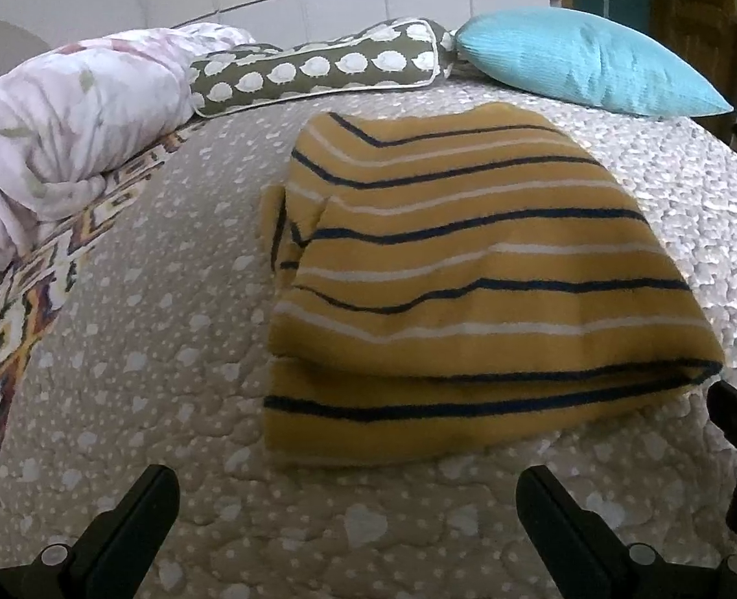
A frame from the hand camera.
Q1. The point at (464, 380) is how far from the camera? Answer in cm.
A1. Somewhere near 15 cm.

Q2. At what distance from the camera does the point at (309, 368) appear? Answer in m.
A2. Depth: 0.15 m.

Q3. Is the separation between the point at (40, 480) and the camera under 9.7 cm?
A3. No

